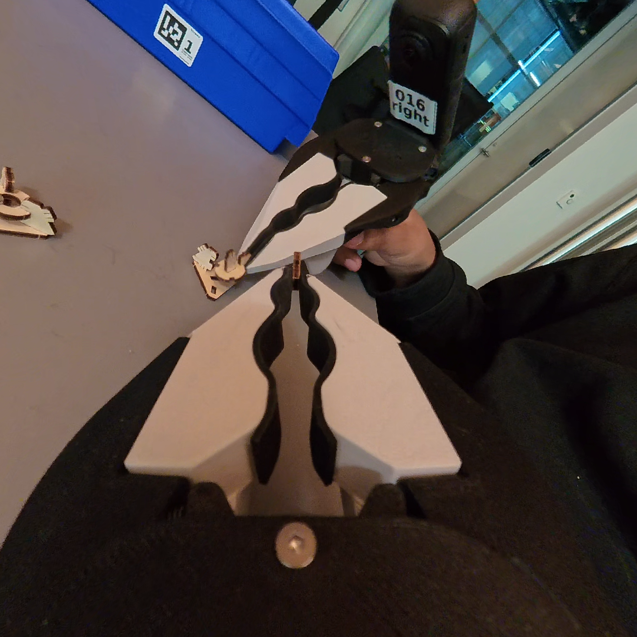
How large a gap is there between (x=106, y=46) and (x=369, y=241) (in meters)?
0.28

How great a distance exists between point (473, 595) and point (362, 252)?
1.001 ft

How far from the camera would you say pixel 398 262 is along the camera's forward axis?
31.6cm

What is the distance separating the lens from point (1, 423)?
0.362 feet

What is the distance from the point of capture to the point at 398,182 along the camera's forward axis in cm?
23.3

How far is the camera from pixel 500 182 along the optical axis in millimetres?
3057

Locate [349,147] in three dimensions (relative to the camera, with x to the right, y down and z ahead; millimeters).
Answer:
(21, -121, 243)

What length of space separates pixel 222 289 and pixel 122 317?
6.3cm

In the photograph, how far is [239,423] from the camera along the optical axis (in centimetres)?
7.2

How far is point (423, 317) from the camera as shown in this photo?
36.6cm

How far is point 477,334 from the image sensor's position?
39.0cm

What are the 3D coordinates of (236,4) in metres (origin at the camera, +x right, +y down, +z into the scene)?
(-0.072, -0.275, 0.291)

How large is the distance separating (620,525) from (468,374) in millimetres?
149

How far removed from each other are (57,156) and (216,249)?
9.9cm

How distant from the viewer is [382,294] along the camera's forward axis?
352 millimetres

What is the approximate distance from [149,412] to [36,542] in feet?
0.09

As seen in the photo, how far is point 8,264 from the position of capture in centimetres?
13.7

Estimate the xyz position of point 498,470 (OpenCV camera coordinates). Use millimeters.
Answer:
(33, 28, 67)
